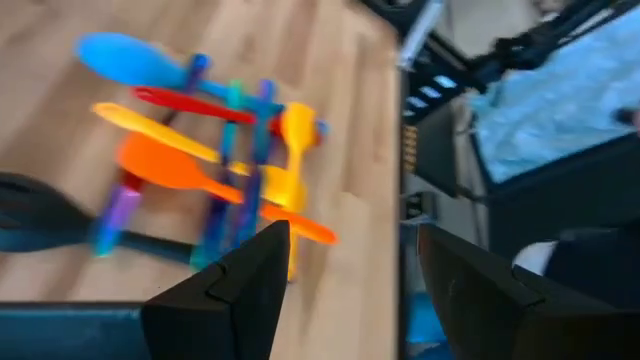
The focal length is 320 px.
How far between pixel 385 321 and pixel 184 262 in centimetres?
23.8

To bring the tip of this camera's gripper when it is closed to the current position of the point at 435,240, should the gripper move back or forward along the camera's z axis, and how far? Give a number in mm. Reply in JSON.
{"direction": "back", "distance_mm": 20}

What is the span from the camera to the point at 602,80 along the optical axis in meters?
1.81

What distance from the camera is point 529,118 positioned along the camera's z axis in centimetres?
211.5

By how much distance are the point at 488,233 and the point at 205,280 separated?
2378mm

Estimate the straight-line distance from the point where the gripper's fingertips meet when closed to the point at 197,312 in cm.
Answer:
7.0

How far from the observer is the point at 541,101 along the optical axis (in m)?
2.08

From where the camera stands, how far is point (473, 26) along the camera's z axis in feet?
10.41

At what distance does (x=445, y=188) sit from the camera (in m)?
2.15

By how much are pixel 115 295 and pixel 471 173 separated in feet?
8.16

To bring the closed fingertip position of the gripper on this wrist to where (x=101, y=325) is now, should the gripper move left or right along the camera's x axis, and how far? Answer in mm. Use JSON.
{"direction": "left", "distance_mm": 34}

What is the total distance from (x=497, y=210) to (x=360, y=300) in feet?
6.87

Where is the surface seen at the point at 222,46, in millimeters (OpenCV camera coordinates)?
(-123, -169, 398)

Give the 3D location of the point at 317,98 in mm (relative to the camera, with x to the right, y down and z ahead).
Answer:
(-7, -120, 459)

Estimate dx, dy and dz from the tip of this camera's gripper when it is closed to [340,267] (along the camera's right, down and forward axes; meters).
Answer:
(0.011, 0.078, 0.264)

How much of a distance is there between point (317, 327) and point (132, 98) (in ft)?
0.96

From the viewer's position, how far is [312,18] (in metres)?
0.53

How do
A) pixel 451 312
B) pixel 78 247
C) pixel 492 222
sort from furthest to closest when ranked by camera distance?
pixel 492 222
pixel 78 247
pixel 451 312

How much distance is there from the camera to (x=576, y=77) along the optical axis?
76.39 inches

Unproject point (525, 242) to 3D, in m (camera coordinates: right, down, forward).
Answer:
(1.208, 0.351, 1.908)

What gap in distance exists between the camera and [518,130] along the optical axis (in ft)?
7.04

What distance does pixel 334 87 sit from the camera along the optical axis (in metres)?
0.49

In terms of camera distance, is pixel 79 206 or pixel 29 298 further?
pixel 79 206

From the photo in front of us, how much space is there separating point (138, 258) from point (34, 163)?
4.23 inches

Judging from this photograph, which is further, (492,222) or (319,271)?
(492,222)

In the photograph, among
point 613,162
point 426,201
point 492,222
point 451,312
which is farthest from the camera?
point 492,222

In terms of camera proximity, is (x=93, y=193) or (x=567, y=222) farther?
(x=567, y=222)
